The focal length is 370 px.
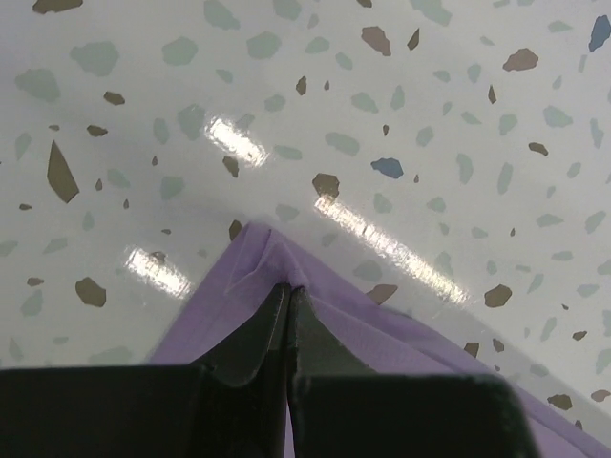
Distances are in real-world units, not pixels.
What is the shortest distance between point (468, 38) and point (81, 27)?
21.5 cm

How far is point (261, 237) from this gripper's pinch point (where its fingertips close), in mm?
74

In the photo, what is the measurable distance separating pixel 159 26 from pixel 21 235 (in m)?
0.138

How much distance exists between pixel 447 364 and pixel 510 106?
0.166m

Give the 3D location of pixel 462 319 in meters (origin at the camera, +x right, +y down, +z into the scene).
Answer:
(0.096, 0.056, 0.236)

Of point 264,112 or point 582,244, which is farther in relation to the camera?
point 582,244

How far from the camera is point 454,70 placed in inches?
8.57

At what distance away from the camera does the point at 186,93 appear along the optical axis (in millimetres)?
204

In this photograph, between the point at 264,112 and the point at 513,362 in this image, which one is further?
the point at 513,362

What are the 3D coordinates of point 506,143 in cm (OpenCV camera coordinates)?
(11.9, -5.4, 22.6)

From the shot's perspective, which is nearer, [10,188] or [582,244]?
[10,188]

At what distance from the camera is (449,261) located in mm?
231

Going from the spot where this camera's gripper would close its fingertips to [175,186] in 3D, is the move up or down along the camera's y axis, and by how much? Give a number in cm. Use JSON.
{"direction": "up", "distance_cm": 5.0}

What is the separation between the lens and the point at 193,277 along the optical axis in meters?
0.216

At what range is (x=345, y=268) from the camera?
0.224m

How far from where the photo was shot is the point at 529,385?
0.810 feet

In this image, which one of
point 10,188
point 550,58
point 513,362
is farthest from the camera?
point 513,362

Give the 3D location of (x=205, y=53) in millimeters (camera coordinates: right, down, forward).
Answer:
(-58, -98, 203)

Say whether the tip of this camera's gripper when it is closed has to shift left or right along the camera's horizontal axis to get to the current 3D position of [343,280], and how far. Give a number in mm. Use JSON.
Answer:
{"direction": "right", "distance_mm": 27}

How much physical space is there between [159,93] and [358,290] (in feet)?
0.523

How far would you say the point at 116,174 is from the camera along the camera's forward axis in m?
0.205

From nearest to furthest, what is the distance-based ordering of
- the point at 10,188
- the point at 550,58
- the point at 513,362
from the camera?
the point at 10,188 → the point at 550,58 → the point at 513,362

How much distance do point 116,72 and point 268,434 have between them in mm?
204

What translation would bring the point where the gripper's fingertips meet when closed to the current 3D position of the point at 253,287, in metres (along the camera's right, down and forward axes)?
(-0.025, 0.008, 0.067)

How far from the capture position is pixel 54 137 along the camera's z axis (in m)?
0.199

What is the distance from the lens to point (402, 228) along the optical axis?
0.739 ft

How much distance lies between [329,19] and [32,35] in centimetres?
15.8
